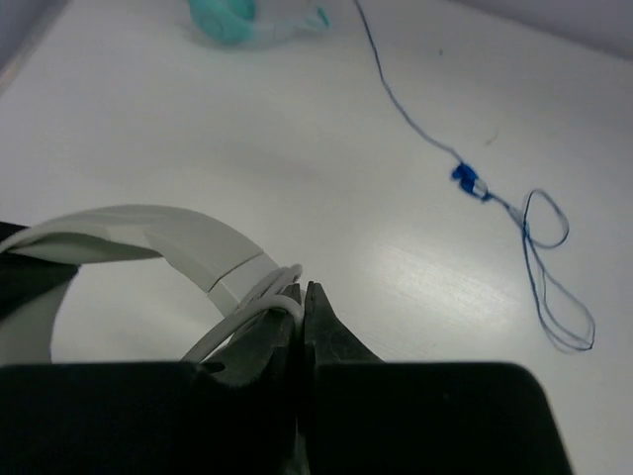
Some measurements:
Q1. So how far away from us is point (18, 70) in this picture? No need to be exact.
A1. 55 cm from the camera.

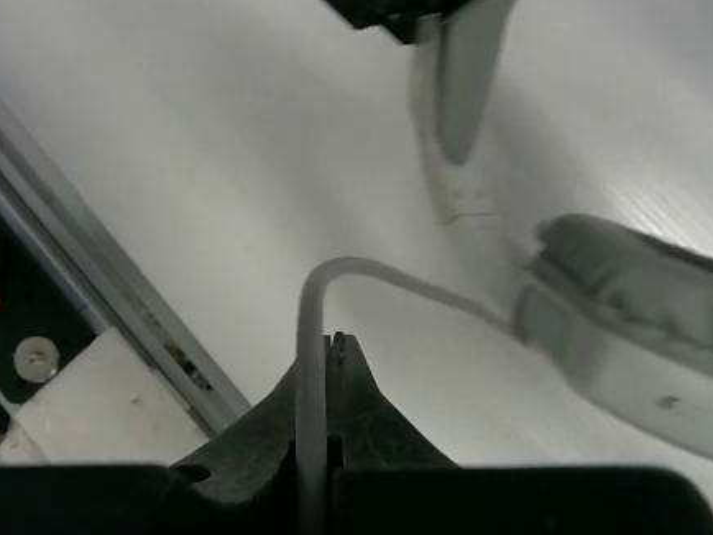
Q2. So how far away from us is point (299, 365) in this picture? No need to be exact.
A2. 12 cm from the camera.

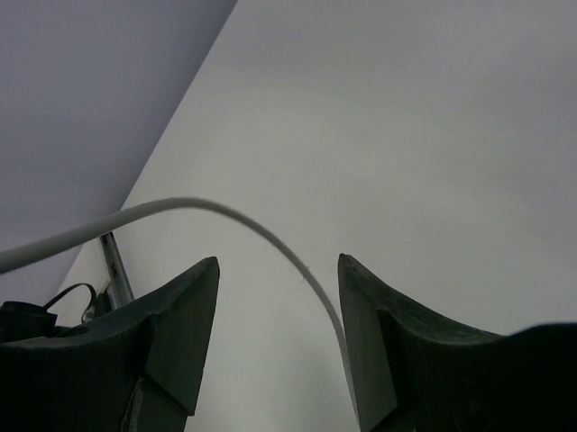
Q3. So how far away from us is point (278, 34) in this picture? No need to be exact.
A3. 43 cm from the camera.

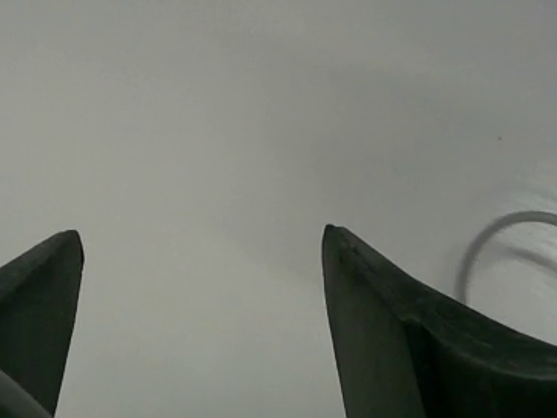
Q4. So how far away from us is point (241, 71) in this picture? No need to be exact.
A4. 33 cm from the camera.

